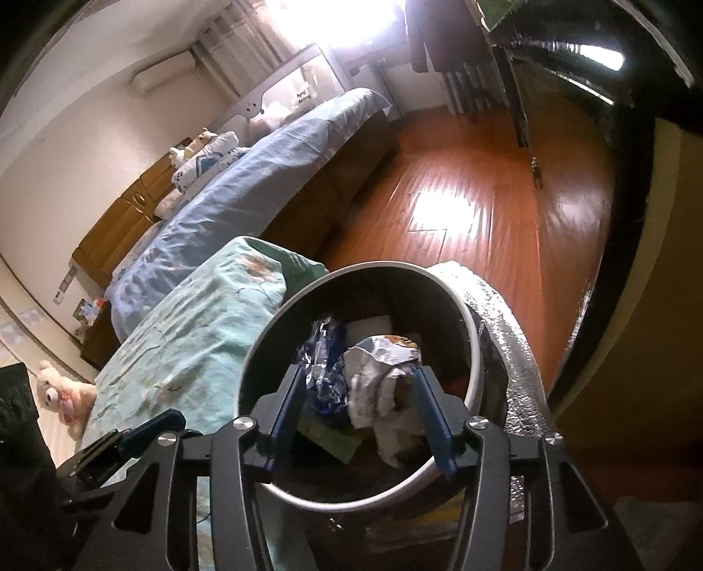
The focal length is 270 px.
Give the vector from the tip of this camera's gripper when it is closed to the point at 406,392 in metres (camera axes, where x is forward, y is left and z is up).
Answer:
(0.023, -0.028, -0.017)

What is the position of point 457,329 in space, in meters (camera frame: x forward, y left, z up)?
(0.180, -0.070, -0.020)

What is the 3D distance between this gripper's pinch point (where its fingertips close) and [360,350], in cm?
4.8

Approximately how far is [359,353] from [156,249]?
2.555ft

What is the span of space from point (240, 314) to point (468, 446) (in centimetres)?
28.0

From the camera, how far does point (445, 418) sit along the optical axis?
82 millimetres

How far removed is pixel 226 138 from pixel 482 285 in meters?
1.95

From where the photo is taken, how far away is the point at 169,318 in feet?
1.23

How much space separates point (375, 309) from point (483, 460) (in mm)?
211

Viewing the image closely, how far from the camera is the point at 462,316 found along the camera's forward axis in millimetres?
164

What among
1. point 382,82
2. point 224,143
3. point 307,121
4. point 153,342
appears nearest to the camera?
point 153,342

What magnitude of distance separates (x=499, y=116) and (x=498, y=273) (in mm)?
1599

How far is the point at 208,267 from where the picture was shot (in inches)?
16.01

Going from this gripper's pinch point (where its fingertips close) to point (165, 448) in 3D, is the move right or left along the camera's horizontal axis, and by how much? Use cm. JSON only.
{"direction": "left", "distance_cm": 6.2}

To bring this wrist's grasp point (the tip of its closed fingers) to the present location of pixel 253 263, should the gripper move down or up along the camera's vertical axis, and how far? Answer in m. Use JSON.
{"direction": "up", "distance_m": 0.094}

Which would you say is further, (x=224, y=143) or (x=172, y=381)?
(x=224, y=143)

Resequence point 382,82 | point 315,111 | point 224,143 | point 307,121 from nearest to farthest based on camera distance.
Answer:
point 307,121, point 315,111, point 224,143, point 382,82

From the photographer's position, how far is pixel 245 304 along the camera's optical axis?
1.011ft

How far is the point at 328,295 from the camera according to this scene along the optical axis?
0.869 feet

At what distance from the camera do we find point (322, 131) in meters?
1.03

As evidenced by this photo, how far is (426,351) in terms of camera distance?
0.781 feet

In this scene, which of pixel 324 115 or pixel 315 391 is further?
pixel 324 115

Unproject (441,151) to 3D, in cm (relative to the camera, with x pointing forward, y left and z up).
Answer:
(138.3, -50.3, 89.4)

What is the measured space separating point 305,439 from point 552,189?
41.1 centimetres

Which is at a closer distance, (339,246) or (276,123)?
(339,246)

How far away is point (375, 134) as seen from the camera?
137.7 centimetres

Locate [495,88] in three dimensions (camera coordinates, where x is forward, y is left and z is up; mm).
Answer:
(1402, -1078, 1664)
